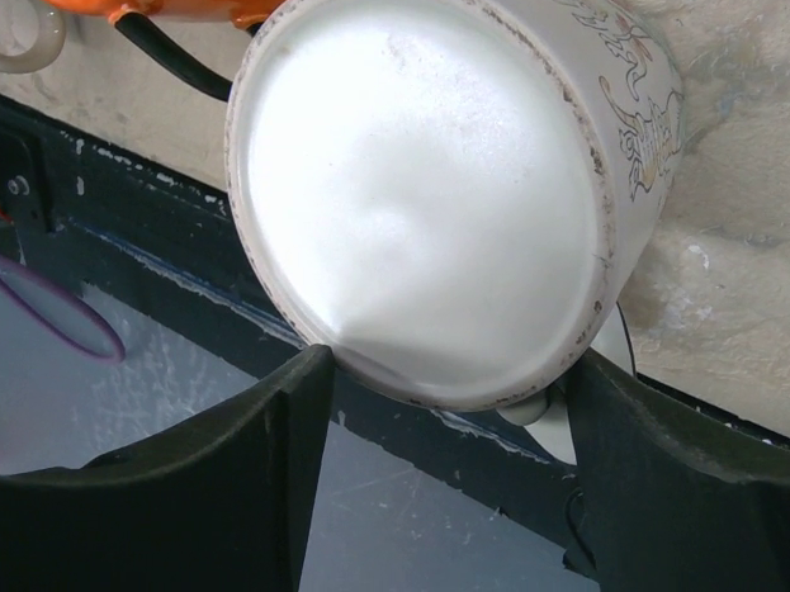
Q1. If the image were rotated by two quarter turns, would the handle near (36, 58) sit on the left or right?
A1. right

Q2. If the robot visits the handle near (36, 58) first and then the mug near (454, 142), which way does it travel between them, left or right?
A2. right

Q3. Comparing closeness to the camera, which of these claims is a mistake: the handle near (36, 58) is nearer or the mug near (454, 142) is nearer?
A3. the handle is nearer

